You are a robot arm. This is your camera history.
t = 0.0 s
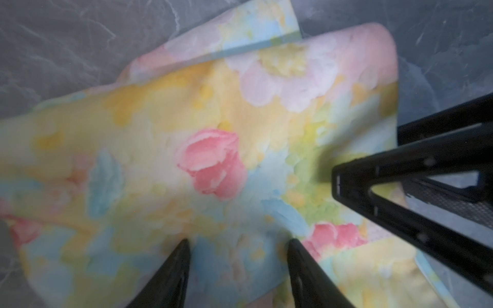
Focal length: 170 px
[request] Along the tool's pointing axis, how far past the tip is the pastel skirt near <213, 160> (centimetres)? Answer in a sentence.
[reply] The along-axis distance from the fingertips to the pastel skirt near <213, 160> works out to 1.4 centimetres.
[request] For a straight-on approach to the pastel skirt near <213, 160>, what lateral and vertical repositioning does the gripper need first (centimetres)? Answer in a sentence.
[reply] To aim the arm at the pastel skirt near <213, 160>, jog it 1.4 centimetres left and 4.5 centimetres up.
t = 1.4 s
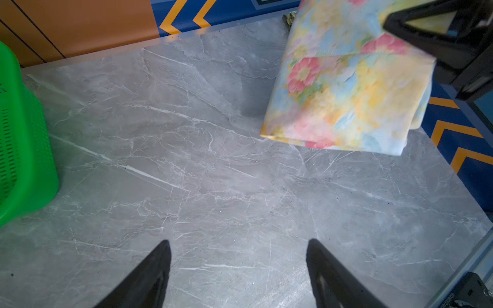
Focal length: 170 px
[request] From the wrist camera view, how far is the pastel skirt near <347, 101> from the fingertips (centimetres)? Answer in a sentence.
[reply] From the fingertips, the distance to the pastel skirt near <347, 101> comes to 20.0 centimetres.
